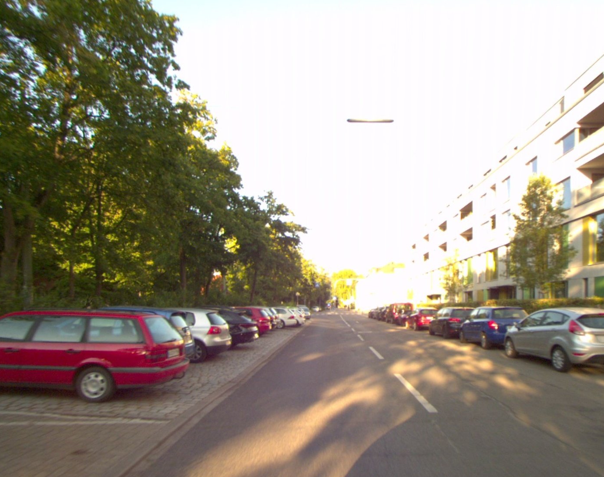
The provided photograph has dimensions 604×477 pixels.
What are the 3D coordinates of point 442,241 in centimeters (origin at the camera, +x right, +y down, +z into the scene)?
(1948, 65, 5410)

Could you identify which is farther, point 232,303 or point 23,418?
point 232,303

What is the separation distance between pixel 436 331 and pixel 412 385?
476 inches

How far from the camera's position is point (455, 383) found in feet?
24.9

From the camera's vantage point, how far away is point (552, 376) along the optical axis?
329 inches

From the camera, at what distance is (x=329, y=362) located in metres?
10.8

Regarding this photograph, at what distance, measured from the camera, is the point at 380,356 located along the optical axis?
11812 millimetres

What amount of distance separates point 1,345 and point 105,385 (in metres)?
1.73

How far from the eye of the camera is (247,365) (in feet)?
36.9

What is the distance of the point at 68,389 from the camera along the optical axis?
6.13 meters

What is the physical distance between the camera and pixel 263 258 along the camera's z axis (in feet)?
85.9

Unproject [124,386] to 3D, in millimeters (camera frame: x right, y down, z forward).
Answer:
(-2717, 2282, 5933)

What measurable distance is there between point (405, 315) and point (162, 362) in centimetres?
2411

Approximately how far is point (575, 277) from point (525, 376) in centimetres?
1988

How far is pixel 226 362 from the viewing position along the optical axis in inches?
448

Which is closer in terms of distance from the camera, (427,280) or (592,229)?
(592,229)

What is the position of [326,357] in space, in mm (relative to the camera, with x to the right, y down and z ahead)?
(784, 3765, 12067)

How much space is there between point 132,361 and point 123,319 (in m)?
1.47

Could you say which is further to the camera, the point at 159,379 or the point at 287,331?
the point at 287,331

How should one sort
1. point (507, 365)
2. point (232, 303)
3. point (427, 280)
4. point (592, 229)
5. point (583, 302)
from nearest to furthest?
point (507, 365) < point (583, 302) < point (592, 229) < point (232, 303) < point (427, 280)

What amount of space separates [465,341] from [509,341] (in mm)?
4313

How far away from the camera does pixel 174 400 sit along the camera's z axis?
6987 millimetres

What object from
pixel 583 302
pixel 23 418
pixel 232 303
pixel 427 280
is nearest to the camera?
pixel 23 418
